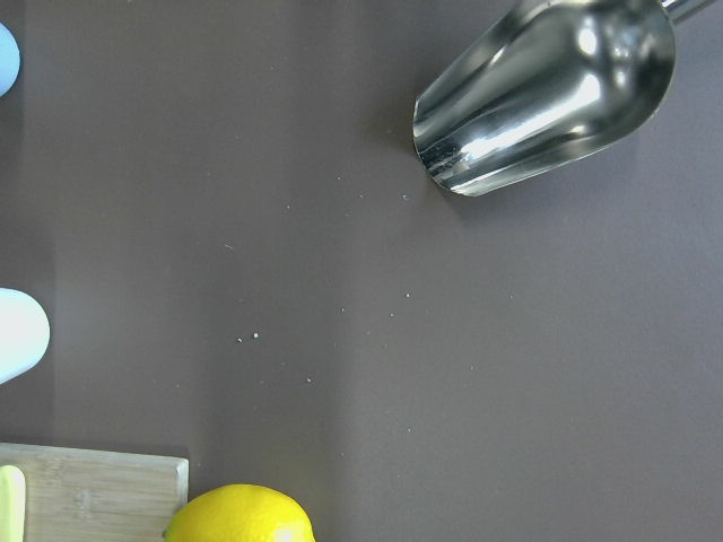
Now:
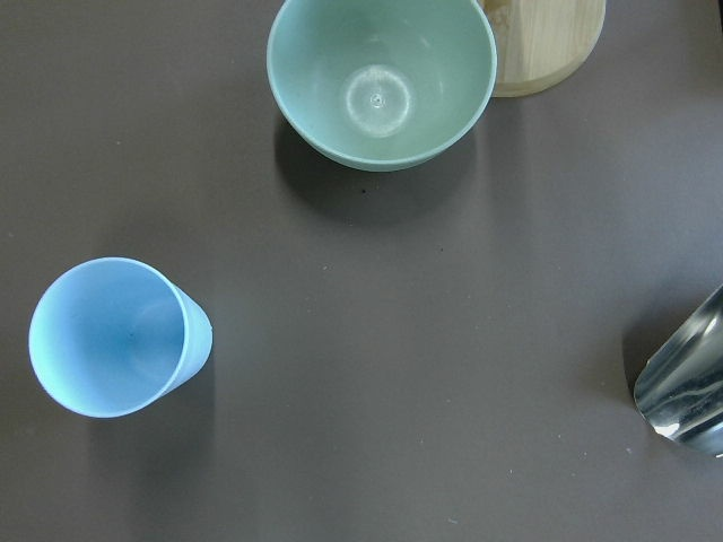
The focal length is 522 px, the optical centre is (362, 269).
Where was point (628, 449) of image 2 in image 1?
[404, 196]
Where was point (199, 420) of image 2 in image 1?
[9, 140]
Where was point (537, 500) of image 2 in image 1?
[309, 235]
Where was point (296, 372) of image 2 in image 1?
[97, 100]
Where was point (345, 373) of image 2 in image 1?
[141, 104]
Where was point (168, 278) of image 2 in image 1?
out of view
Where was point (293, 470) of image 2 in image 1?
[89, 190]
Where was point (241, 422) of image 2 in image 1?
[45, 144]
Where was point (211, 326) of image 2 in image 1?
[22, 53]
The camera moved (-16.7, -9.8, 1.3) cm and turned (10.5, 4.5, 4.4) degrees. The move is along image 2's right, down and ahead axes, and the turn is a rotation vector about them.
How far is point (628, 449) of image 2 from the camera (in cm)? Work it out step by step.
In image 1: (404, 196)
Lens distortion: small
Without the rotation = (404, 196) rotated by (-10.5, -4.5, -4.4) degrees = (361, 291)
Shift in x = 361 - 628 = -267 px
Pixels from centre = 361 - 362 = -1 px
Depth = (focal length · move right - pixels from centre · move ahead) / shift = (522 · (-16.7) - (-1) · 1.3) / (-267) = (-8717.4 - (-1.3)) / (-267) = -8716.1 / (-267) = 32.6 cm
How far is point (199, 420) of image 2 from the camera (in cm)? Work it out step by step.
In image 1: (9, 140)
Lens distortion: small
Without the rotation = (9, 140) rotated by (-10.5, -4.5, -4.4) degrees = (-50, 263)
Shift in x = -50 - 199 = -249 px
Pixels from centre = -50 - 362 = -412 px
Depth = (focal length · move right - pixels from centre · move ahead) / shift = (522 · (-16.7) - (-412) · 1.3) / (-249) = (-8717.4 - (-535.6)) / (-249) = -8181.8 / (-249) = 32.9 cm
